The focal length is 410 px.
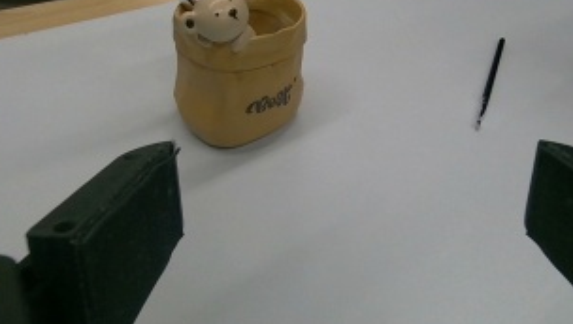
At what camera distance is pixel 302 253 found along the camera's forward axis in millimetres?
219

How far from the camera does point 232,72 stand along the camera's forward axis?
22.6cm

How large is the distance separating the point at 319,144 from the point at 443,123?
0.10 meters

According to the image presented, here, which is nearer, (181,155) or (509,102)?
(181,155)

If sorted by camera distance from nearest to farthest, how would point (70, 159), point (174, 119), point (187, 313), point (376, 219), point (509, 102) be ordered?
point (187, 313) → point (376, 219) → point (70, 159) → point (174, 119) → point (509, 102)

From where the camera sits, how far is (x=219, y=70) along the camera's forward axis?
226 millimetres

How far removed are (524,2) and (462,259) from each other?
1.241ft

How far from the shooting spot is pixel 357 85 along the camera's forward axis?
32.3cm

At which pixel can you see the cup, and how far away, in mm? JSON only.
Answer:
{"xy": [236, 76], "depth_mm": 228}

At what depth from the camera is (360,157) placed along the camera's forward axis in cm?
26.9

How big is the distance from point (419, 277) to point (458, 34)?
0.28m

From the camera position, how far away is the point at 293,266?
0.21 metres

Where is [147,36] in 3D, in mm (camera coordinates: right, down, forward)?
(-119, -109, 354)

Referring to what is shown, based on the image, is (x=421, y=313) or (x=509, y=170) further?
(x=509, y=170)

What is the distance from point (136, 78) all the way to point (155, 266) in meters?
0.26

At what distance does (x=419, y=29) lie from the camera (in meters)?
0.39

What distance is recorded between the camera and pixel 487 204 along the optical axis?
0.25 metres

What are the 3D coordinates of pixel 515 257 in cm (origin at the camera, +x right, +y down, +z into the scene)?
(12.7, 5.3, 22.2)
